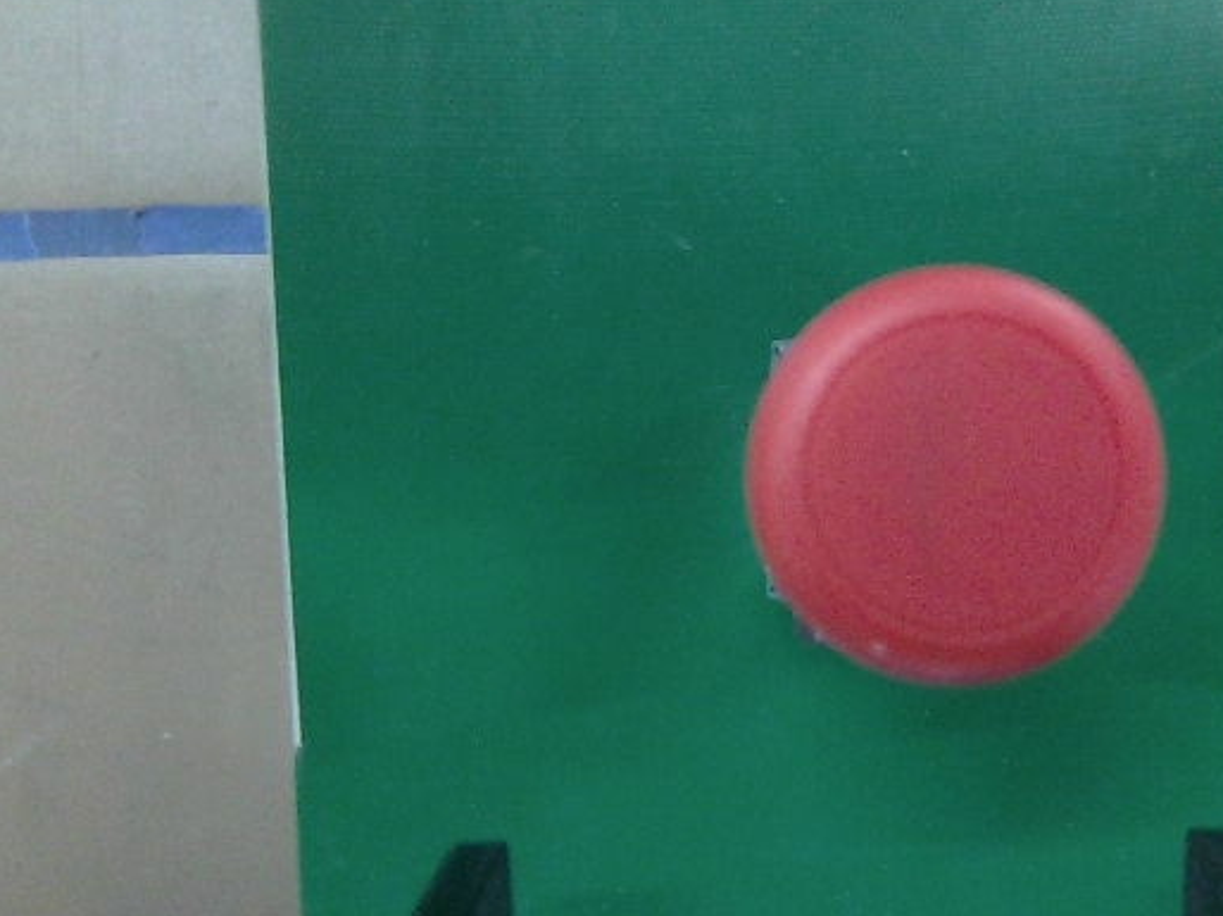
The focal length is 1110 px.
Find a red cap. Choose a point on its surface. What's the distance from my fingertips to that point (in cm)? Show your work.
Where the fingertips would meet: at (841, 862), depth ≈ 16.0 cm
Red cap: at (955, 469), depth ≈ 14.4 cm
Ahead = object depth - fingertip depth = 14.4 - 16.0 = -1.6 cm
Right of the fingertips ≈ 1.4 cm
Down from the fingertips ≈ -5.7 cm
Straight-line distance = √(ahead² + right² + down²) = √((-1.6)² + 1.4² + (-5.7)²) = 6.1 cm
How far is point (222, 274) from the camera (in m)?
0.23
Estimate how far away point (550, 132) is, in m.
0.16
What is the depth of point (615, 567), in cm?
16.4
